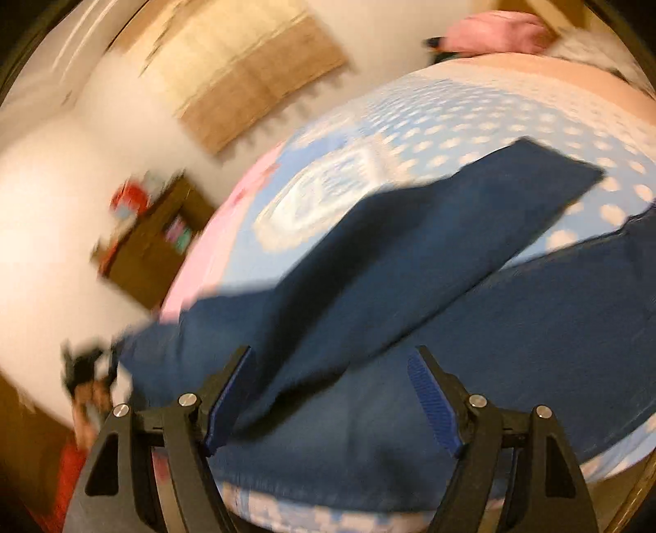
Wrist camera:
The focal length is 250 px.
- Tell me if the blue-and-white dotted cover near x=470, y=122 is beyond 0.18 m from the camera.
= yes
- Give the 3D distance separating the blue-and-white dotted cover near x=470, y=122 and the spot at pixel x=145, y=169. Use metres. Round it. Leave out the unit.
= 2.91
- What is the depth value of the spot at pixel x=497, y=381? Use metres. Round it. Leave out the unit.
= 0.14
- Which is closer to the camera if you compare the spot at pixel x=197, y=158 and the spot at pixel x=443, y=163?
= spot at pixel x=443, y=163
- Looking at this photo, is the spot at pixel x=352, y=79 farther from the camera than the spot at pixel x=145, y=169?
= no
- The spot at pixel x=170, y=279 farther than the spot at pixel x=423, y=113 by? Use metres. Round it. Leave out the unit.
= 1.08
